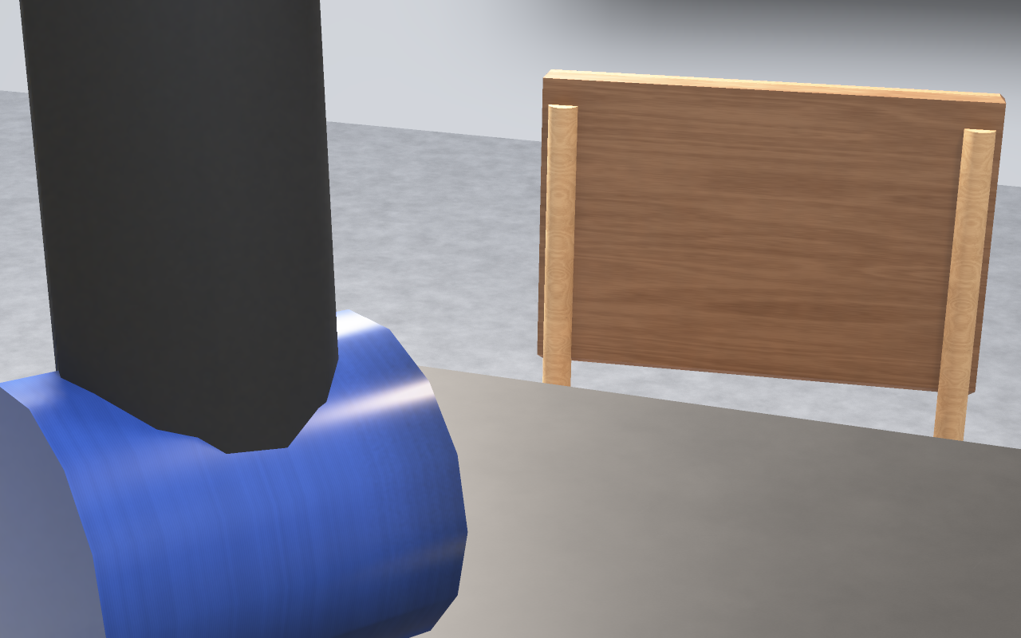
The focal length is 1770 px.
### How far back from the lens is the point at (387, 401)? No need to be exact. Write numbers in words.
Five hundred twenty millimetres

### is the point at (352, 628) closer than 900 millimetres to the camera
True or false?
True

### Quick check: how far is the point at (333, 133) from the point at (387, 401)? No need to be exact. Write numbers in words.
Four thousand six hundred fifty-seven millimetres

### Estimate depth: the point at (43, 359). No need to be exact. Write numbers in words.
Three thousand three hundred thirty-two millimetres

